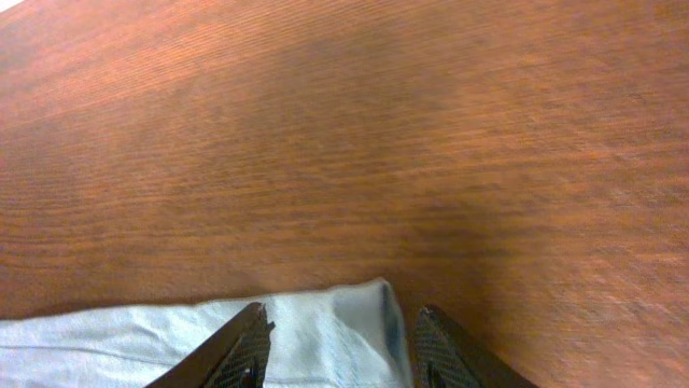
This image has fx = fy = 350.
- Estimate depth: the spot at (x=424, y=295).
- about 0.116 metres
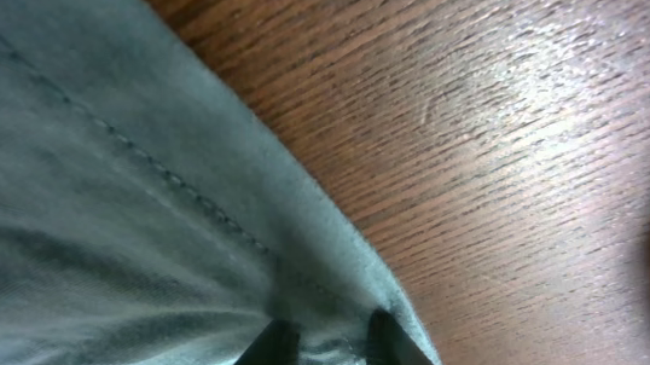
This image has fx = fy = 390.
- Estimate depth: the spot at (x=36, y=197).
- about 0.066 metres
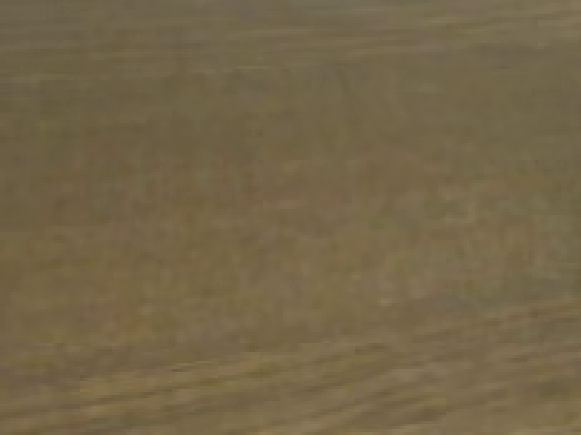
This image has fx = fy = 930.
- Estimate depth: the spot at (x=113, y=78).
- about 0.422 metres
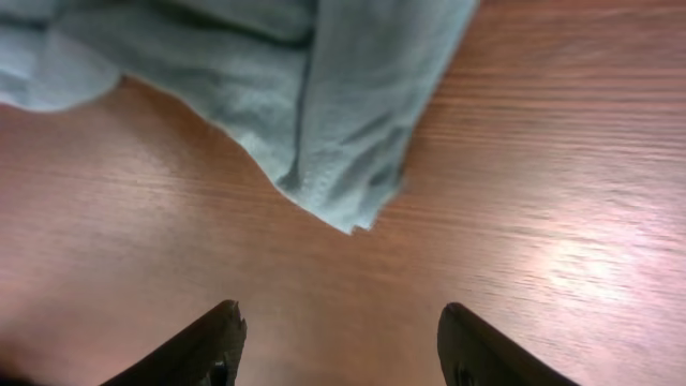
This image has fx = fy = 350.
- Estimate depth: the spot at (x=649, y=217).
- about 0.110 metres
